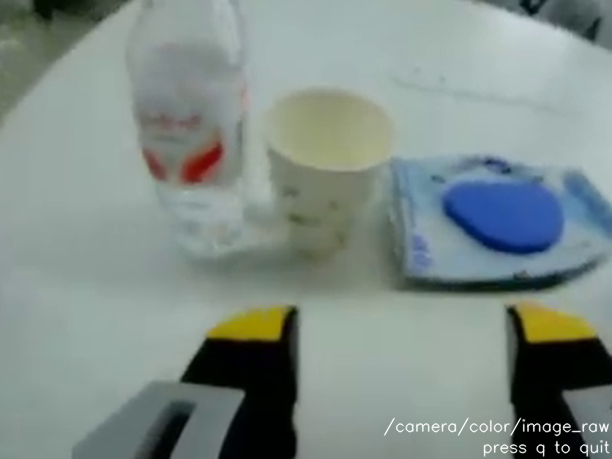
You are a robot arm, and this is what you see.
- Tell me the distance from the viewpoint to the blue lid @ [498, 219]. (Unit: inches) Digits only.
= 9.0
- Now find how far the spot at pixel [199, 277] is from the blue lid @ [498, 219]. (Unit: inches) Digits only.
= 8.1
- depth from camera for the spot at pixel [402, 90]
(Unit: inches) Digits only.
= 14.1
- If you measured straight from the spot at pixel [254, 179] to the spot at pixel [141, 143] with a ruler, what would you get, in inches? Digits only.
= 4.4
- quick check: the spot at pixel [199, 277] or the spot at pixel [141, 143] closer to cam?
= spot at pixel [141, 143]
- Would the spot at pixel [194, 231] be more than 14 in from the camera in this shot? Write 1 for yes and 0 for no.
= 0
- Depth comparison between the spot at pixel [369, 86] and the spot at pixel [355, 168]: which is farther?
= spot at pixel [369, 86]
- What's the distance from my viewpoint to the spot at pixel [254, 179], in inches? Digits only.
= 9.9
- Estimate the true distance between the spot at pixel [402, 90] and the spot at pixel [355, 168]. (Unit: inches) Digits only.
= 10.0
